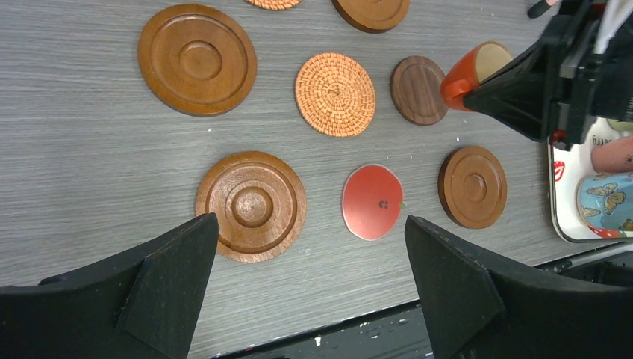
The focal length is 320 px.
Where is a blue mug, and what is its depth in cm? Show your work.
Pixel: (605, 190)
Edges: (605, 174), (605, 229)
Span in the image = 229 - 174 = 55 px
Real span ≈ 8.1 cm
Depth = focal length × real span / span in the image = 320 × 8.1 / 55 = 47.1 cm
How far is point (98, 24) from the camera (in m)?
0.29
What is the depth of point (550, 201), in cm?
47.1
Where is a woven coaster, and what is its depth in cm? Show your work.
Pixel: (335, 93)
Edges: (335, 53), (335, 136)
Span in the image = 136 - 53 = 83 px
Real span ≈ 9.6 cm
Depth = focal length × real span / span in the image = 320 × 9.6 / 83 = 37.0 cm
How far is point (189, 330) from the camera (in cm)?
11.6
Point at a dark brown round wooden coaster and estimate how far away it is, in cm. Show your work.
Pixel: (418, 74)
Edges: (415, 56), (421, 124)
Span in the image = √((421 - 415)² + (124 - 56)²) = 68 px
Real span ≈ 8.7 cm
Depth = focal length × real span / span in the image = 320 × 8.7 / 68 = 40.9 cm
